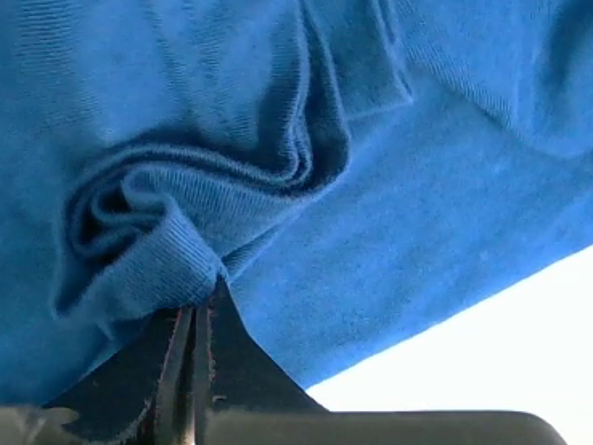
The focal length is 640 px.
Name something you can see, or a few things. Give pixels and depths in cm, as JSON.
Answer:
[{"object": "shirt", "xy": [150, 248], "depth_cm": 12.5}]

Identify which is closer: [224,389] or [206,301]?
[224,389]

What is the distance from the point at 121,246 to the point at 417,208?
0.234 ft

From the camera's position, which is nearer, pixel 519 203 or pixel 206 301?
pixel 206 301

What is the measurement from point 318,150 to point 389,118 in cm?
1.8

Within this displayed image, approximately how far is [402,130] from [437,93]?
1.1 cm

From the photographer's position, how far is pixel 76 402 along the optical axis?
77mm

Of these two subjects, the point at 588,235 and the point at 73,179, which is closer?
the point at 73,179

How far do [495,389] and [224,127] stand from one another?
0.532ft

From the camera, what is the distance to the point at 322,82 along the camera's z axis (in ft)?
0.434

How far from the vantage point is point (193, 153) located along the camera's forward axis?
12.8 cm

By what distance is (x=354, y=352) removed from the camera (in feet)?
0.574

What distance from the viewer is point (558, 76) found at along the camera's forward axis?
150 millimetres

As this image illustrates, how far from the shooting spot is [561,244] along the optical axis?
180mm

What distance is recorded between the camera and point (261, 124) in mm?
132

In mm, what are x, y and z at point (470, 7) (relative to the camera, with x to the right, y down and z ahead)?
(35, -44, 133)

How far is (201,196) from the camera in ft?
0.428

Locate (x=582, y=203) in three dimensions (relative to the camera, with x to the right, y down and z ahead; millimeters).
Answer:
(74, -5, 174)
